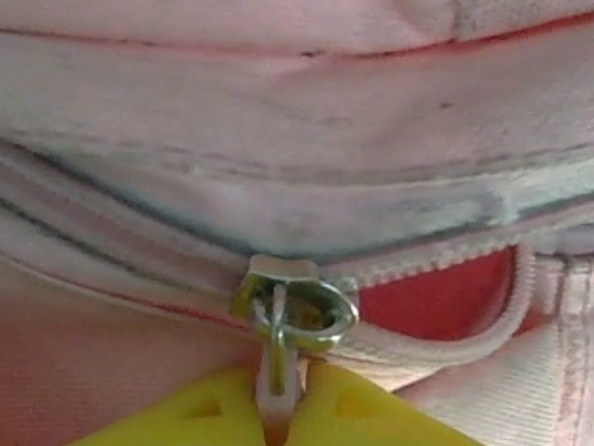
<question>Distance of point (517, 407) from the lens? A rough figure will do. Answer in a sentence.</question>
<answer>Relative to the camera, point (517, 407) sits at a depth of 12 cm.</answer>
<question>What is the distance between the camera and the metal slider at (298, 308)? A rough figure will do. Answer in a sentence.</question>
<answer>The metal slider at (298, 308) lies at roughly 9 cm from the camera.</answer>
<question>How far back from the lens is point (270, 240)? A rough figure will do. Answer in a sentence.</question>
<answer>From where the picture was taken, point (270, 240) is about 9 cm away.</answer>
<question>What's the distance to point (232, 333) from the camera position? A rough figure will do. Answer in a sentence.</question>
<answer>Measured from the camera, point (232, 333) is 10 cm away.</answer>
